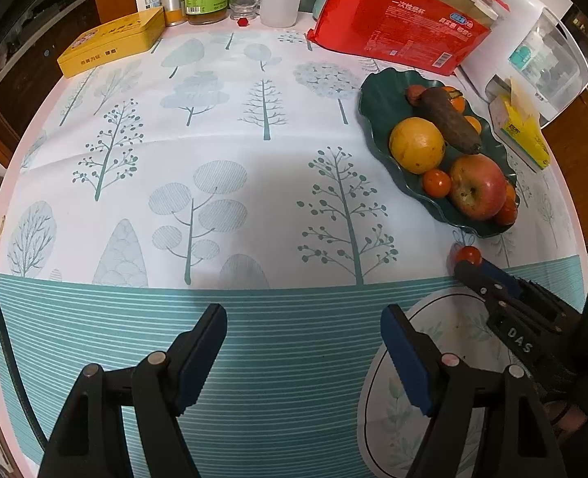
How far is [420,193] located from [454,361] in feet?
0.522

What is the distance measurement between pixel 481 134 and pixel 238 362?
1.328 feet

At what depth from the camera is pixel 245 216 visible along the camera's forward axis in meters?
0.187

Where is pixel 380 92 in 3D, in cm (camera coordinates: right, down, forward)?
(9.9, -17.1, 24.3)

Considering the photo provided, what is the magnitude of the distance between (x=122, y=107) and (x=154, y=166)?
0.114m

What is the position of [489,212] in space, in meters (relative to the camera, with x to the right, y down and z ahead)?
(0.178, -0.025, 0.177)

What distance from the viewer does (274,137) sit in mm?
215

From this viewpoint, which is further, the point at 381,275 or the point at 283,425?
the point at 381,275

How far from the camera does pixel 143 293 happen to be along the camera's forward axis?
157 mm

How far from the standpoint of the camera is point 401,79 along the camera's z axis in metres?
0.257

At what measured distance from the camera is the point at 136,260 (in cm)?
16.3

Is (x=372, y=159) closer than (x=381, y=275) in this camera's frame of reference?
No

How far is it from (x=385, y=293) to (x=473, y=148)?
144 mm

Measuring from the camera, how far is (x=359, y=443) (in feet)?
0.467

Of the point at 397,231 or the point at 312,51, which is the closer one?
the point at 397,231

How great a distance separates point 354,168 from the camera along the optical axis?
0.714 feet

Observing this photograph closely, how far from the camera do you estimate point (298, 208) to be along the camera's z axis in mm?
196

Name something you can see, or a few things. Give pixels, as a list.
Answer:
- white appliance (535,44)
- yellow tin (112,42)
